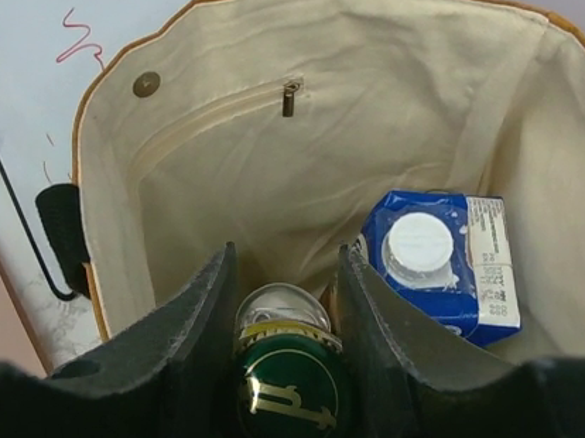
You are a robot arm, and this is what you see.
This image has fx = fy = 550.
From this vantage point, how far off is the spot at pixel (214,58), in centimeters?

26.2 centimeters

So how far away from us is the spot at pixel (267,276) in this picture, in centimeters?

42.3 centimeters

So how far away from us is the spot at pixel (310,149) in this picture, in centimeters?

33.5 centimeters

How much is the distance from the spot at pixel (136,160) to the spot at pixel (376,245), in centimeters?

12.1 centimeters

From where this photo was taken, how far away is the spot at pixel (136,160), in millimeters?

264 millimeters

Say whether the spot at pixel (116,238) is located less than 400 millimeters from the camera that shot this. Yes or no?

yes

